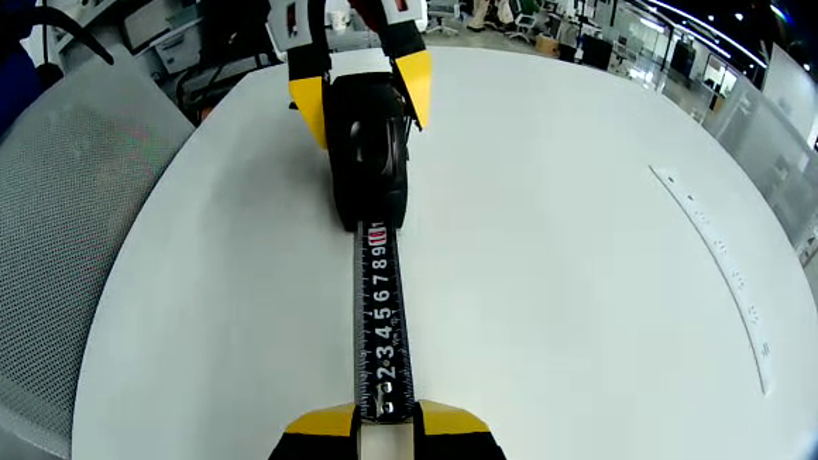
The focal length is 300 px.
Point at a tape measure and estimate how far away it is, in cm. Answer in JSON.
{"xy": [384, 380], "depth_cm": 11.8}
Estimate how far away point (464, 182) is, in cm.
21.4
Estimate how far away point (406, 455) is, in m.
0.112
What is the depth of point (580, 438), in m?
0.105
